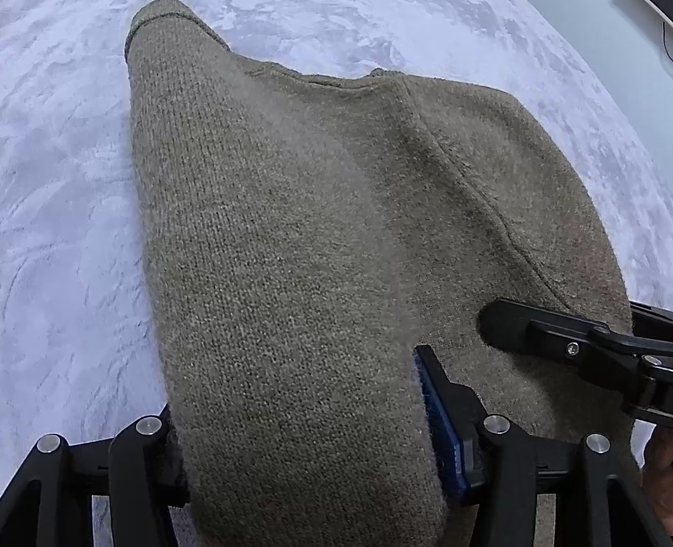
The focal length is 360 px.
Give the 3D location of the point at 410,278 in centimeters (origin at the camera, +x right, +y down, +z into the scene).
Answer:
(2.6, 0.2, 12.6)

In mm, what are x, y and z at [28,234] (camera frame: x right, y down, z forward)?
(-140, -16, 119)

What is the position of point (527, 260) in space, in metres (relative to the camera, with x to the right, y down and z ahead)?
(0.077, -0.005, 0.130)

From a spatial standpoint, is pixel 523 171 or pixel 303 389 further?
pixel 523 171

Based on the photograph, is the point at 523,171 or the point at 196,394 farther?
the point at 523,171

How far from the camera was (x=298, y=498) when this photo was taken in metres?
0.06

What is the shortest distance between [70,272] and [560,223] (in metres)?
0.21

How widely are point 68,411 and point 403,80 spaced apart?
0.22 metres

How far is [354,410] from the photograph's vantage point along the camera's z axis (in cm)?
7.2

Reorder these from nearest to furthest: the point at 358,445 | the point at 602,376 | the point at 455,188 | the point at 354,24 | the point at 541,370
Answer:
the point at 358,445
the point at 602,376
the point at 541,370
the point at 455,188
the point at 354,24

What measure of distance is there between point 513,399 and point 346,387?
0.245 feet

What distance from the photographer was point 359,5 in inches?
11.82

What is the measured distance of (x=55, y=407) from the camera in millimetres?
98

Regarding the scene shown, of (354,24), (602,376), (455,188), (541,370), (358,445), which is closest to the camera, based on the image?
(358,445)

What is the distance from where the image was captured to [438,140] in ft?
0.49

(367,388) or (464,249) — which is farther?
(464,249)

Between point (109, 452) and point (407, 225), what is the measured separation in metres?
0.12

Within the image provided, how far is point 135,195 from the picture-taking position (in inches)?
5.73

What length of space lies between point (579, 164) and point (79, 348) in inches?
17.22

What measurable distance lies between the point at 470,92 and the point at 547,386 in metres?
0.15

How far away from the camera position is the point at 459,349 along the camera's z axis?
0.12m

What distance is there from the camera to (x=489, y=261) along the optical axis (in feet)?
0.44

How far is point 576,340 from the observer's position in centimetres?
10.5
